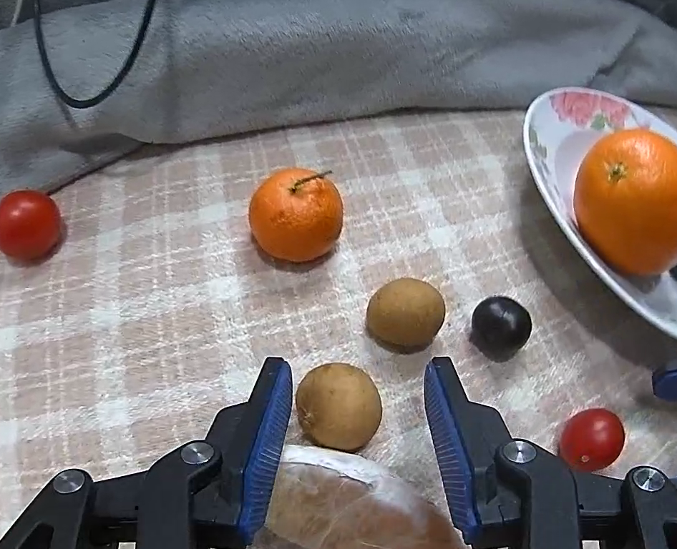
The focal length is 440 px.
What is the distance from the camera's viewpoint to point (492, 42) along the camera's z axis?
22.9 cm

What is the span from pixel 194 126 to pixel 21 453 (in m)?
0.163

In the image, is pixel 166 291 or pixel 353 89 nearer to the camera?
pixel 166 291

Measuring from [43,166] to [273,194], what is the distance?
0.393 ft

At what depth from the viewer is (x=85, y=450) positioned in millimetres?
126

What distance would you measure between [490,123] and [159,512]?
25.8 centimetres

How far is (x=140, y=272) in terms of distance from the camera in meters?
0.166

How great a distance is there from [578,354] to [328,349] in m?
0.108

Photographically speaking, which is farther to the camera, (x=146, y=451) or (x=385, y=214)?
(x=385, y=214)

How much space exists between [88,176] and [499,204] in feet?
0.679

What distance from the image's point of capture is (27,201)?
0.490 feet

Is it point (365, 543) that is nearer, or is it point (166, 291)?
point (365, 543)

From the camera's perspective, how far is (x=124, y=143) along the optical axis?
190 millimetres

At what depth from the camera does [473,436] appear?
84mm

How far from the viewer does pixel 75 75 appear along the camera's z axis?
157mm

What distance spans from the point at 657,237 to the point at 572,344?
0.059m

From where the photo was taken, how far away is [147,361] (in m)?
0.148

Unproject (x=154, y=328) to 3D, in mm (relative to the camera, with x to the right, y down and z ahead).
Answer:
(-69, 21, 155)

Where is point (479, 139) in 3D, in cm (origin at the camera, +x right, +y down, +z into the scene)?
(8.1, -7.8, 23.7)

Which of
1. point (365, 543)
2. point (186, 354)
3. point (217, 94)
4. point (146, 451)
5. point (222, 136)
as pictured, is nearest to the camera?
point (365, 543)

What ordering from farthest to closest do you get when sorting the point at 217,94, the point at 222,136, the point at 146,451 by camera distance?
the point at 222,136 → the point at 217,94 → the point at 146,451

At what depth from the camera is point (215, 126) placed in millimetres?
201

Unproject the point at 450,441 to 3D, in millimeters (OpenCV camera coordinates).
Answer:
(23, 35, 86)
